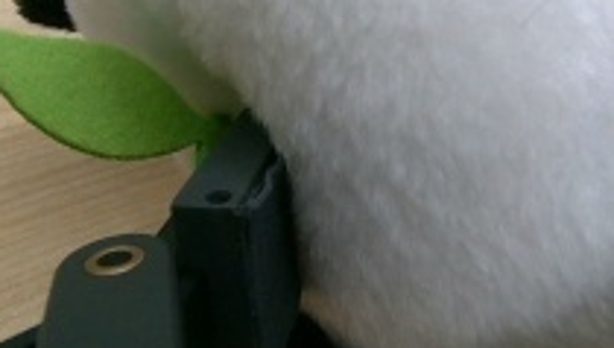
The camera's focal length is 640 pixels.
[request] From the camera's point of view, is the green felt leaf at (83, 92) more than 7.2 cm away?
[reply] yes
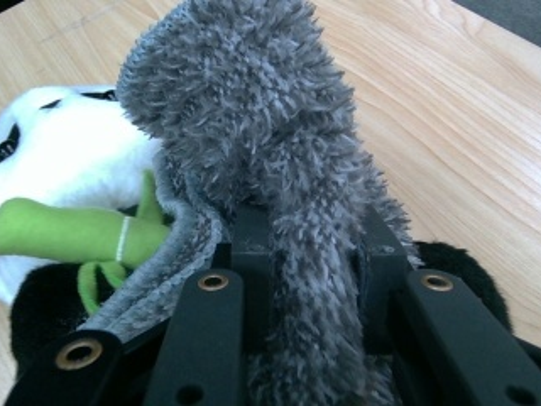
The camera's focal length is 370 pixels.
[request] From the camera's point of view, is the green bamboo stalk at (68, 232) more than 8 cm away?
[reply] yes
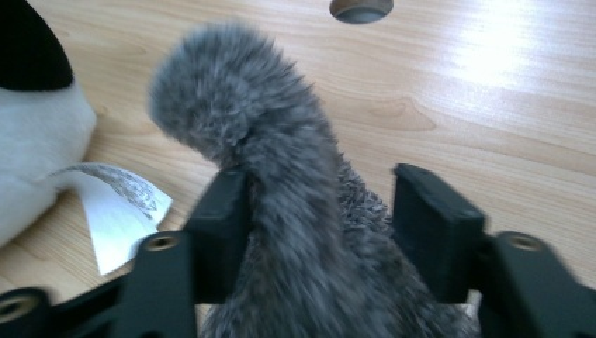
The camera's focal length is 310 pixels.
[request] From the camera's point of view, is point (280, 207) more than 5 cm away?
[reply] yes
